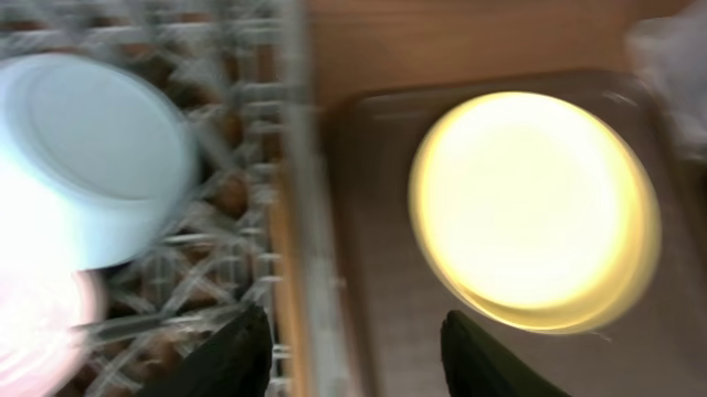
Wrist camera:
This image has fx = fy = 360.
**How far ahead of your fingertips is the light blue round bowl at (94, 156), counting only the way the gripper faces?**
roughly 0.090 m

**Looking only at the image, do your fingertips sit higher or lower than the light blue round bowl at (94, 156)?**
lower

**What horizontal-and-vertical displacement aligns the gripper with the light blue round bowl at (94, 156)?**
left 0.124 m and up 0.016 m

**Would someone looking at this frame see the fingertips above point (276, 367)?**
yes

